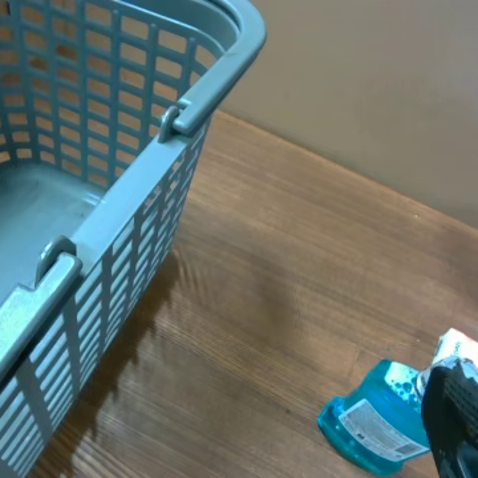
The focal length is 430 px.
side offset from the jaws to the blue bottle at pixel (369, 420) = right: 130mm
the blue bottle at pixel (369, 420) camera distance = 345mm
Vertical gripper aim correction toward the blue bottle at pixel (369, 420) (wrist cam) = down
